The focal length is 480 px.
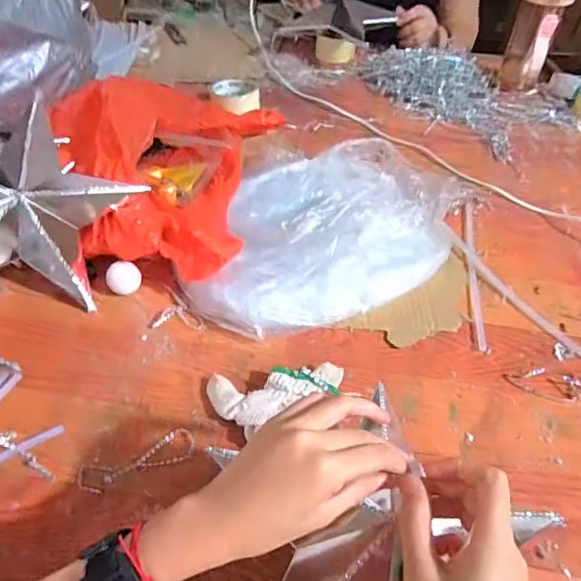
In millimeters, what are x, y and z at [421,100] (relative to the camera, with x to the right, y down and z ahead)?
(241, -347, 947)

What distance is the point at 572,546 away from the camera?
0.39 metres

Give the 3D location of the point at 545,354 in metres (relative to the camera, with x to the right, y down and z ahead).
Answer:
(0.285, 0.075, 0.546)

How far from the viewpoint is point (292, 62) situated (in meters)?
1.07

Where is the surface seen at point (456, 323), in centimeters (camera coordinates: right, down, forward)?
(19.2, 4.2, 56.4)

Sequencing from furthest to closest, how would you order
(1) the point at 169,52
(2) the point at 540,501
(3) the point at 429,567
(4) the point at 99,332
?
(1) the point at 169,52
(4) the point at 99,332
(2) the point at 540,501
(3) the point at 429,567

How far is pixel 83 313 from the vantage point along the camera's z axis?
556mm

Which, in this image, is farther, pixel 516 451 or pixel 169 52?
pixel 169 52

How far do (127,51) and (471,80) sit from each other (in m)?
0.70

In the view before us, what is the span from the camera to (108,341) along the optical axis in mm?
530

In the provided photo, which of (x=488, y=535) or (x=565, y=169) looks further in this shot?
(x=565, y=169)

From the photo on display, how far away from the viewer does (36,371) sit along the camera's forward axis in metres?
0.49

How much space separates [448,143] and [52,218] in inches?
25.55

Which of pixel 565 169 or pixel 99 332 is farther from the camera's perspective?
pixel 565 169

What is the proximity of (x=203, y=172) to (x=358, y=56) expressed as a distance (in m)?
0.57

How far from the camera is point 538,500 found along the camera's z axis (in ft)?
1.39

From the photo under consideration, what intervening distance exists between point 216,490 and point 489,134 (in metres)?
0.81

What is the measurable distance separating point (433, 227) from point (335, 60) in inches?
24.30

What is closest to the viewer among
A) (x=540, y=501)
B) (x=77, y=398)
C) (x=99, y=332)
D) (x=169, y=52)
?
(x=540, y=501)

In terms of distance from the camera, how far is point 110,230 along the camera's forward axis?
57.0cm

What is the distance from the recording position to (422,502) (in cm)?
26.8

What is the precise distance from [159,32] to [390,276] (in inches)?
35.80

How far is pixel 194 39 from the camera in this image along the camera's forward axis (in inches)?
44.58
